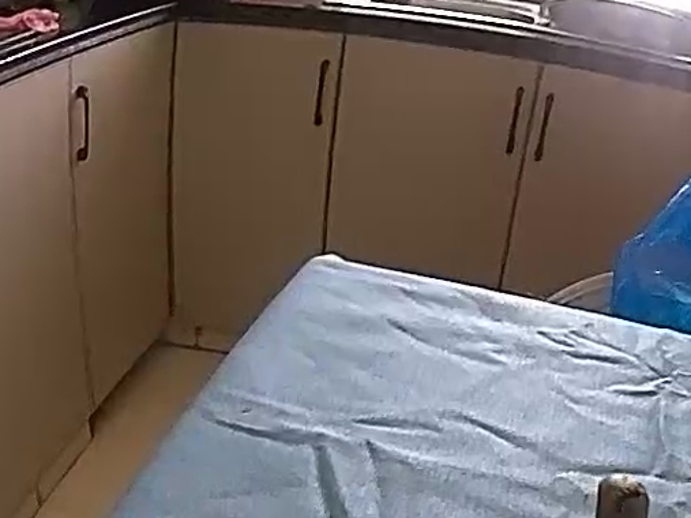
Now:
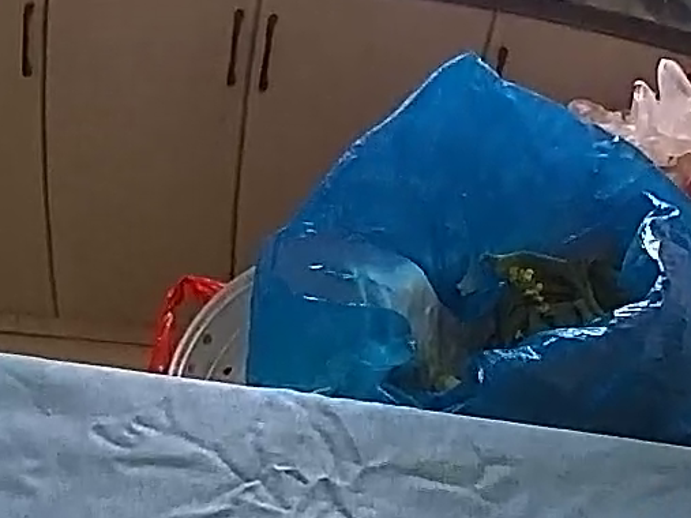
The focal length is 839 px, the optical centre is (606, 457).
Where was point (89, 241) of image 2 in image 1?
hidden
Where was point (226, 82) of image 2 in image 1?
[505, 150]
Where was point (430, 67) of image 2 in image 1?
[683, 150]
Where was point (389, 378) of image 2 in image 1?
out of view
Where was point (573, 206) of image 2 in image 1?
out of view
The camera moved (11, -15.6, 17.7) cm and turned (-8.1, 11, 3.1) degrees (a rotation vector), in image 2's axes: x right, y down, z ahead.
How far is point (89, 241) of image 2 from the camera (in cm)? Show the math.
In image 1: hidden, so can't triangulate
Depth: about 126.5 cm
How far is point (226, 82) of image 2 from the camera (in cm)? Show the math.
In image 1: (505, 150)
Lens distortion: too large to triangulate
Depth: about 113.5 cm
